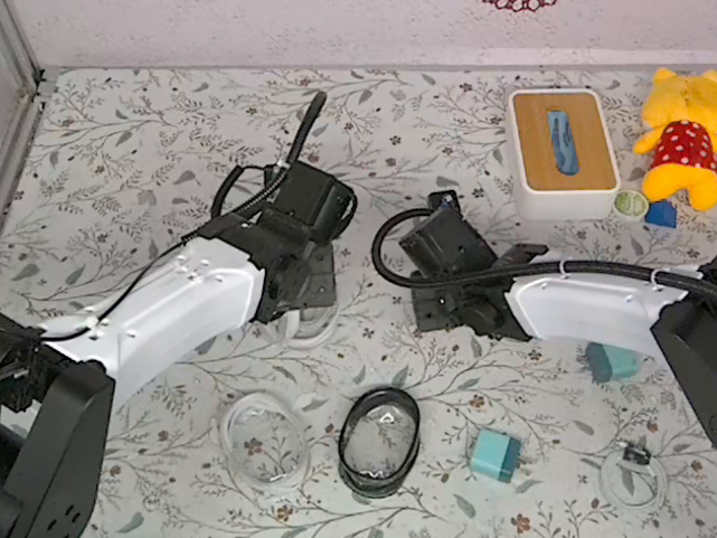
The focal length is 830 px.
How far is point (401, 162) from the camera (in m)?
1.137
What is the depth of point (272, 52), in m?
1.262
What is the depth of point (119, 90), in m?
1.224
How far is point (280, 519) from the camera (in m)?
0.838
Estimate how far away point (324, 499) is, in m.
0.851
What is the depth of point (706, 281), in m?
0.571
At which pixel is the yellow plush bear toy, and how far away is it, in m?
(685, 144), 1.064 m
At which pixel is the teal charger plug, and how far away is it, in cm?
(496, 453), 86.1 cm
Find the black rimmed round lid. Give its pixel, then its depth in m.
(379, 433), 0.893 m
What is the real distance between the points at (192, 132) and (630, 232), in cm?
60.7
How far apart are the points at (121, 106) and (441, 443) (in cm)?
65.8
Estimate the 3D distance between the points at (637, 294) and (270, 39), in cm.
78.7
